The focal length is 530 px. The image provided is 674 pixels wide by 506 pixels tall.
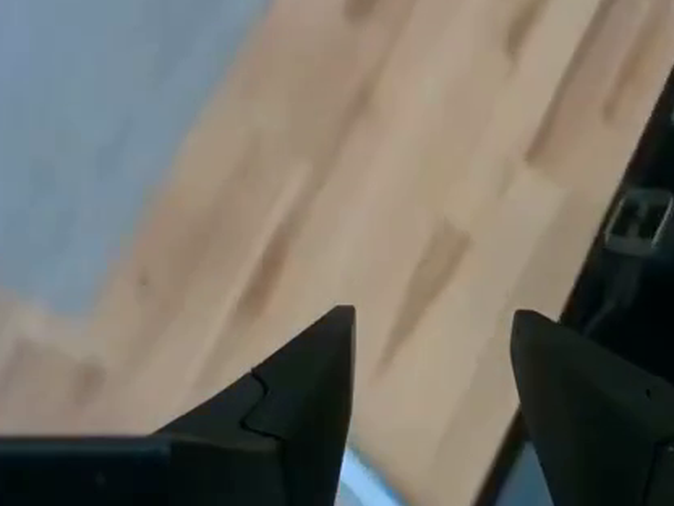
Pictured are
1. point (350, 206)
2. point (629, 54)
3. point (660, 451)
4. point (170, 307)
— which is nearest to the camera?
point (660, 451)

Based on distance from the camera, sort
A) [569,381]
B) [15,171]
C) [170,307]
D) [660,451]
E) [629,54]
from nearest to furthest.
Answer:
1. [660,451]
2. [569,381]
3. [15,171]
4. [170,307]
5. [629,54]

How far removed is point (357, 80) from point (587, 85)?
19.4cm

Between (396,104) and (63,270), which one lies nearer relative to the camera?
(63,270)

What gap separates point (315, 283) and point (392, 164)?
0.091 metres

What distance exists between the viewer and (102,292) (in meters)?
0.291

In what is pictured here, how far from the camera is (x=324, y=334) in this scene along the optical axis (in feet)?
0.298

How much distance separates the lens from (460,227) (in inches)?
14.18

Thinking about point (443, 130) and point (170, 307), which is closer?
point (170, 307)

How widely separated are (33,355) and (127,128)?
12.5cm

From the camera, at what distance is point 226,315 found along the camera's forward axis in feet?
1.027

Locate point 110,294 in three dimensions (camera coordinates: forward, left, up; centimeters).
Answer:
(29.2, 11.9, -2.2)

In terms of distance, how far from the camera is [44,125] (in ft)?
0.902

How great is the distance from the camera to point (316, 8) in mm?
313

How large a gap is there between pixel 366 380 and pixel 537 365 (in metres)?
0.266

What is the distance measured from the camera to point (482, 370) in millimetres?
377

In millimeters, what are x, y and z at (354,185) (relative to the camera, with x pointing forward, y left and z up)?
(331, -11, 42)

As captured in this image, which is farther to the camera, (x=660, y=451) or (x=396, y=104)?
(x=396, y=104)

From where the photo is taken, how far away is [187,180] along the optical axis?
0.981 ft

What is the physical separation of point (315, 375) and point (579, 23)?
1.334 feet

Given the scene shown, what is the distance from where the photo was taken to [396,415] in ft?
1.170

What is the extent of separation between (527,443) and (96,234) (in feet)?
1.093

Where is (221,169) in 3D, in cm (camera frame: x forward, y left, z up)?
(30.5, 6.4, 4.7)
